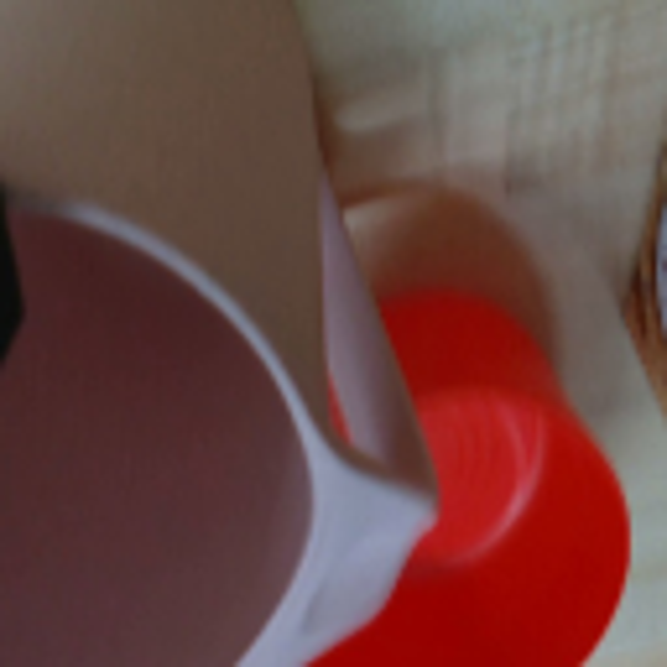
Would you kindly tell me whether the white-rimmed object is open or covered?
It is open, with its dark pinkish inside showing.

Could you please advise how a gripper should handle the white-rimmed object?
Grip it gently and steadily, without squeezing too hard.

Compute the depth of the surface at (518, 638) in camera coordinates.
The surface at (518, 638) sits 225 millimeters from the camera.

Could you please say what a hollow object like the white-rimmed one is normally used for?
Holding things inside

Say which is more distant from the camera: the spot at (158, 445) or the surface at (497, 367).
Of the spot at (158, 445) and the surface at (497, 367), the one sitting further away is the surface at (497, 367).

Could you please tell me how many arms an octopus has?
Eight arms

